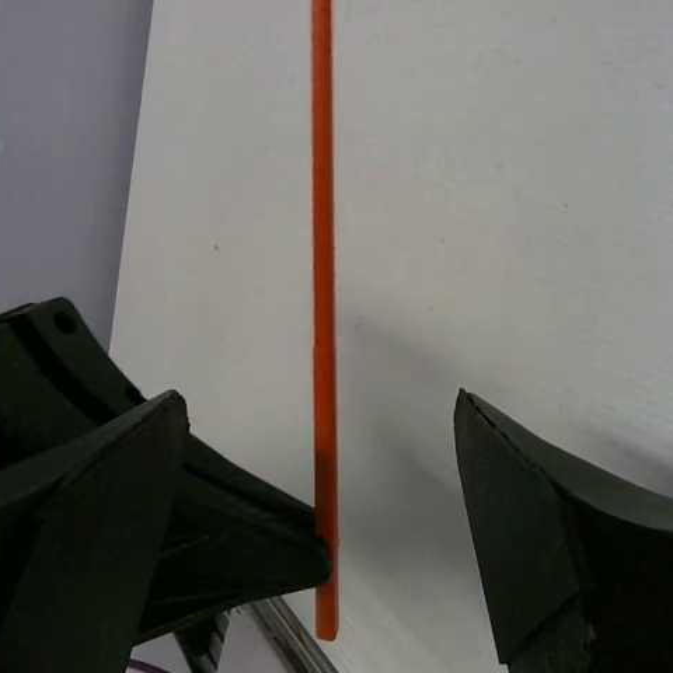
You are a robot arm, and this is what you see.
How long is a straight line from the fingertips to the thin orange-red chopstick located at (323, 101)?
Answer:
7.8 cm
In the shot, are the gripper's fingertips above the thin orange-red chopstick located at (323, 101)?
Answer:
no
